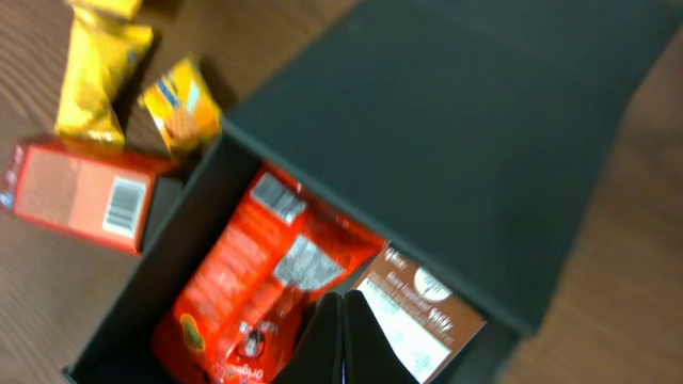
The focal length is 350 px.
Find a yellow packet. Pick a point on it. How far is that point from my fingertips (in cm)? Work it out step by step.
Where the fingertips would meet: pixel (337, 317), depth ≈ 9.5 cm
Yellow packet: pixel (110, 43), depth ≈ 29.3 cm
Ahead = object depth - fingertip depth = 29.3 - 9.5 = 19.8 cm
Right of the fingertips ≈ -19.4 cm
Down from the fingertips ≈ -16.0 cm
Straight-line distance = √(ahead² + right² + down²) = √(19.8² + (-19.4)² + (-16.0)²) = 32.0 cm
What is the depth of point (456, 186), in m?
0.19
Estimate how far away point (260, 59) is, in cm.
29.3
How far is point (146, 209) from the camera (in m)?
0.25
